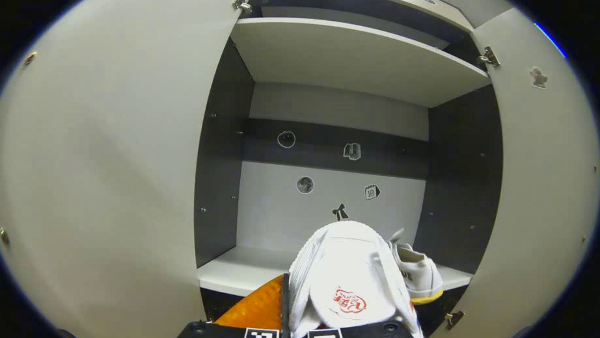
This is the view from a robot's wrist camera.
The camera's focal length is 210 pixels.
The camera sees the open shoe cabinet @ x=335, y=63 at a depth of 36.3 centimeters.
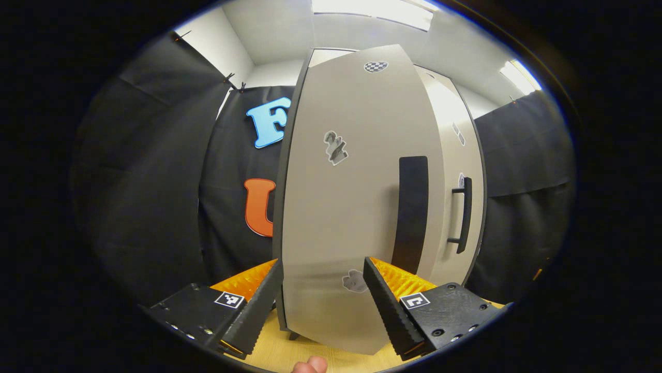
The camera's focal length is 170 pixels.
The camera sees the spot at x=230, y=134 at a depth of 78.8 centimeters.
